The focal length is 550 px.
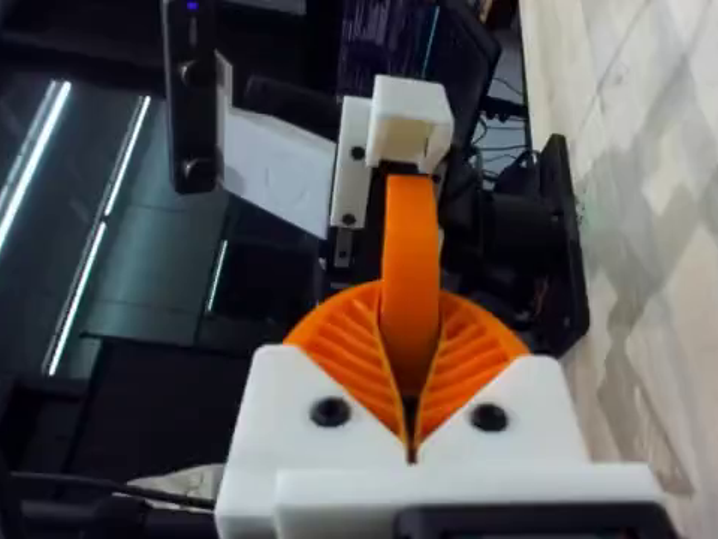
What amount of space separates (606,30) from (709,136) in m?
0.195

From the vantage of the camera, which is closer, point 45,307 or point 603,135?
point 603,135

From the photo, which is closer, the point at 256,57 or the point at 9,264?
the point at 9,264

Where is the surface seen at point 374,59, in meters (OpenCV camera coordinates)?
(0.034, -0.449, 1.161)

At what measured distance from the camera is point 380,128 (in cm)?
23.7

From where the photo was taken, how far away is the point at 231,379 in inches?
74.52

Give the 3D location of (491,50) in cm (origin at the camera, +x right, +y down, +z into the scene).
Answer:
(22.0, -36.4, 88.9)

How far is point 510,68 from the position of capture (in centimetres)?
175.4

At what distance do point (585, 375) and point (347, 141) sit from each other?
0.799 feet

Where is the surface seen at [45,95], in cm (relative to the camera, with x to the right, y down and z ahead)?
(-167.5, -93.8, 304.3)

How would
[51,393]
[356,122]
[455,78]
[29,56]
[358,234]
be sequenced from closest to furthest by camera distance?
[356,122] → [358,234] → [455,78] → [51,393] → [29,56]

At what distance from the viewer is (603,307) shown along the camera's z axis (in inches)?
14.64

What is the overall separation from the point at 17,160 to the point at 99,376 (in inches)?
66.12

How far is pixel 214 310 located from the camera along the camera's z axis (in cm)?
295.3

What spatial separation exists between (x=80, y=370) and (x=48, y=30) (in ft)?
5.942

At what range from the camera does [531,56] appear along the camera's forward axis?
0.624m

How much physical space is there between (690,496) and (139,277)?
2.979 metres

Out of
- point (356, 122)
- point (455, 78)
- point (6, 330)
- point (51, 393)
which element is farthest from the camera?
point (6, 330)

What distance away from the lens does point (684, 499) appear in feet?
0.867

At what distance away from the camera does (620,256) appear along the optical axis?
36.0 centimetres

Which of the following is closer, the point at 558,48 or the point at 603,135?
the point at 603,135

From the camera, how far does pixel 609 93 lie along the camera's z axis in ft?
1.344

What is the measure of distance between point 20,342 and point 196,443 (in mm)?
1431
